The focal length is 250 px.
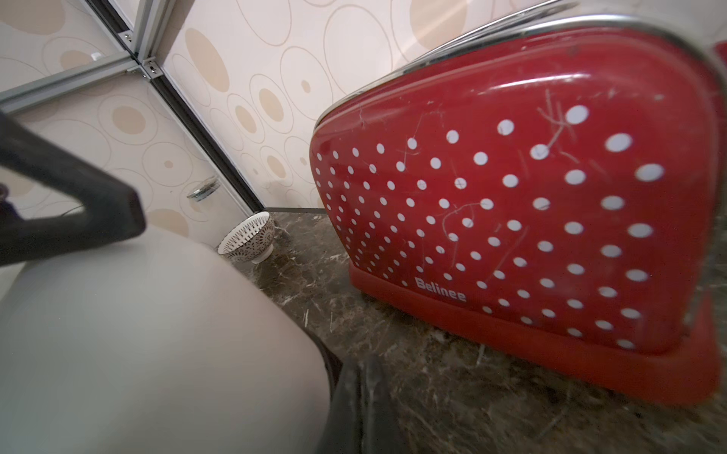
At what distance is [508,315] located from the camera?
17.1 centimetres

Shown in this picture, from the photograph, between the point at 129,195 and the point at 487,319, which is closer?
the point at 129,195

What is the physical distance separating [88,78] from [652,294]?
0.863 metres

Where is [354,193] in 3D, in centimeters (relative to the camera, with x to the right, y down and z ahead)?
(-0.6, -2.4, 20.5)

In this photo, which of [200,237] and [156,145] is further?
[200,237]

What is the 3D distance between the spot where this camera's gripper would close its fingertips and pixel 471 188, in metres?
0.099

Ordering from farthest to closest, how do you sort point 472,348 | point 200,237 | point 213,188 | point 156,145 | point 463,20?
point 200,237 > point 156,145 > point 213,188 > point 463,20 > point 472,348

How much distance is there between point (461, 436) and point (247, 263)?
0.464m

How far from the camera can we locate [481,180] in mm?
130

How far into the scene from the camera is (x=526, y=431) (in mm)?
162

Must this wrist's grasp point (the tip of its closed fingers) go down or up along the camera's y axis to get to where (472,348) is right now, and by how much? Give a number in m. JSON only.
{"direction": "down", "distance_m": 0.045}

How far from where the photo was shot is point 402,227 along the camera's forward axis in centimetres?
18.7

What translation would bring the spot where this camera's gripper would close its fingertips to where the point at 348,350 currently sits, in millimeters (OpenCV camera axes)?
(-15, 71, 169)

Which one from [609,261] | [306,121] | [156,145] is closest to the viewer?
[609,261]

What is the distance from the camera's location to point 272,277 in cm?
43.6

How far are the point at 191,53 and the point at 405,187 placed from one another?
584 mm

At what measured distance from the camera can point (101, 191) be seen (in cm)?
7.3

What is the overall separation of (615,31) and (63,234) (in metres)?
0.190

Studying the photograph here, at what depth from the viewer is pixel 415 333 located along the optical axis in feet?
0.800

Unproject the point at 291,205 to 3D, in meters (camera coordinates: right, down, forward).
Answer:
(-0.191, -0.051, 0.690)

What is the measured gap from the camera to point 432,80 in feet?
0.422

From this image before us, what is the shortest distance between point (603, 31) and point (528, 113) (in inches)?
1.19

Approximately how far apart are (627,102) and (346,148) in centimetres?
14.2

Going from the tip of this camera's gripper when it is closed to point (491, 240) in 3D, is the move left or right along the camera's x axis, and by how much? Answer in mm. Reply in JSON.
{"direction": "right", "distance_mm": 73}

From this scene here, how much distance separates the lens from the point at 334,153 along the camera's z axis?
0.648 ft

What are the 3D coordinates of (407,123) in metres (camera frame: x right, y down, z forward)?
(0.025, -0.052, 0.141)

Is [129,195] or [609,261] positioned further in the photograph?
[609,261]
